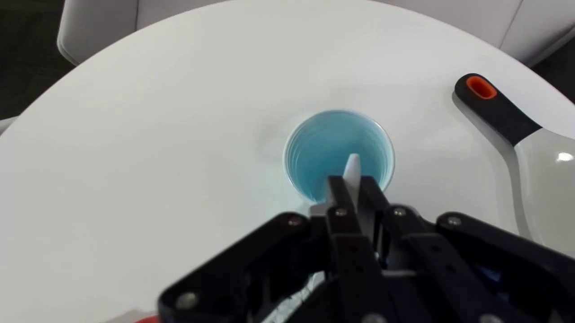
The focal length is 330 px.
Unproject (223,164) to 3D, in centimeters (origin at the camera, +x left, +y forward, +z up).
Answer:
(8.8, 44.0, -0.2)

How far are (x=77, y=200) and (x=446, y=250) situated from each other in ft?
1.62

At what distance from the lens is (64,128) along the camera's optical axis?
50.5 centimetres

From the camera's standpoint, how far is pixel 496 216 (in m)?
0.36

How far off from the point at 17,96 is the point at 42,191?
175.9 cm

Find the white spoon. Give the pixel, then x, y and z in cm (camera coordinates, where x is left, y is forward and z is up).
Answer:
(353, 165), at (-3.4, 17.3, -0.1)

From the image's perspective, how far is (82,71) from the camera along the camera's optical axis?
54.4 cm

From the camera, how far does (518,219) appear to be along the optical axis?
1.161 feet

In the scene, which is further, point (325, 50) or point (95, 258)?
point (325, 50)

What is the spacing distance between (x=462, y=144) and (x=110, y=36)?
0.92 metres

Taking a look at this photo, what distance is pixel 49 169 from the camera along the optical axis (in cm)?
48.1

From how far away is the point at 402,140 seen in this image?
0.41 m

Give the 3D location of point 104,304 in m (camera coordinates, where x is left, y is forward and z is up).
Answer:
(0.222, 0.396, -0.170)

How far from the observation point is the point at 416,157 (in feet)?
1.32

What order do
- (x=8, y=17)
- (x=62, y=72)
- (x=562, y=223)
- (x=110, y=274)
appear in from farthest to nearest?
(x=8, y=17) → (x=62, y=72) → (x=110, y=274) → (x=562, y=223)

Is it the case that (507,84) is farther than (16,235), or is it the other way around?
(16,235)

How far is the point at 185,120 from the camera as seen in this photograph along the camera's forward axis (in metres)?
0.47

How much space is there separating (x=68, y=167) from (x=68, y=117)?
8.6 cm
